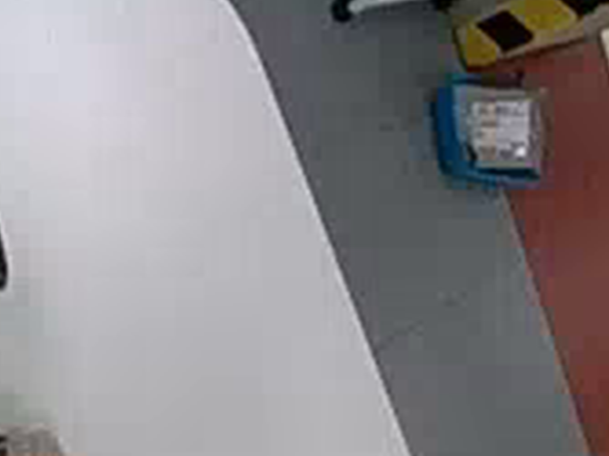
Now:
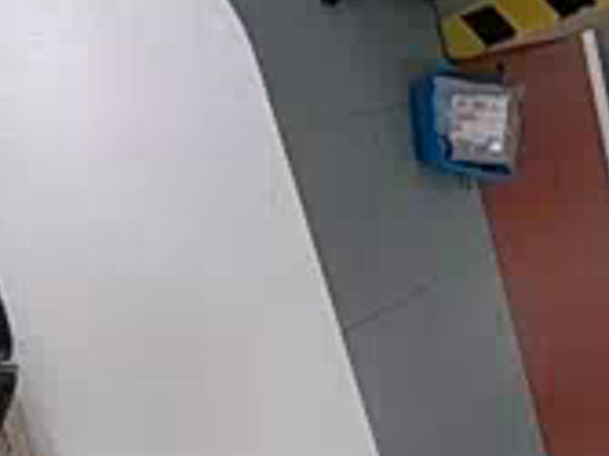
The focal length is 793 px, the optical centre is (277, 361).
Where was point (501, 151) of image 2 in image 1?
[526, 155]
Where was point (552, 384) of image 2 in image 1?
[595, 390]
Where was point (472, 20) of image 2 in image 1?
[488, 27]
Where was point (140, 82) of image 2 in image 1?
[136, 85]
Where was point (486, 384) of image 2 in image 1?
[527, 394]
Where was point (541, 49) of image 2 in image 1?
[560, 51]
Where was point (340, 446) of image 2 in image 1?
out of view
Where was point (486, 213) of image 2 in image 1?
[515, 219]
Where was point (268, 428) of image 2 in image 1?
[294, 448]
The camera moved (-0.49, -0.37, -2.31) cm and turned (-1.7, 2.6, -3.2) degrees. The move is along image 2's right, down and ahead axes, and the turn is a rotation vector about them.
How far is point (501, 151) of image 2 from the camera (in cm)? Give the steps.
Match in image 1: (526, 155)
Lens distortion: small
Corrected for the turn = (526, 155) rotated by (1.7, -2.6, 3.2) degrees = (500, 146)
Disparity in y = 146 - 151 = -5 px, too small to triangulate
Depth by eye: about 183.1 cm
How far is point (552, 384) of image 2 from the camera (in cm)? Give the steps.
Match in image 1: (595, 390)
Lens distortion: small
Corrected for the turn = (595, 390) rotated by (1.7, -2.6, 3.2) degrees = (552, 383)
Disparity in y = 383 - 384 = -1 px, too small to triangulate
Depth by eye: about 220.9 cm
